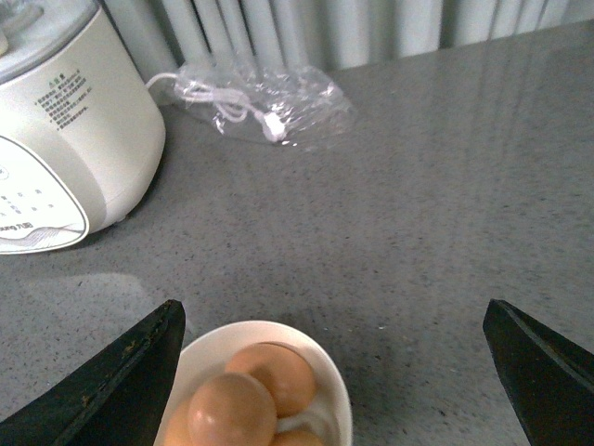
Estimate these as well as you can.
Prompt: Which is the more distant of the point at (104, 411) and the point at (323, 240)?
Response: point at (323, 240)

Prompt: When you look at this photo, can you tell me which of the two, the point at (190, 70) or the point at (195, 333), is positioned farther away from the camera that took it?
Response: point at (190, 70)

Prompt: camera to the point at (212, 346) distance pls
[centimetres] Leave out the unit.
Response: 22.8

Prompt: Estimate how far from the lens the point at (548, 82) is. [centimetres] Leave out the unit.
Response: 40.9

Prompt: How far from the camera would you say the point at (301, 324) is in centimetres? Leave out the unit.
Response: 27.3

Prompt: Measure the straight-line distance from the point at (104, 411) to the point at (548, 82). [centimetres] Leave out the unit.
Response: 50.5

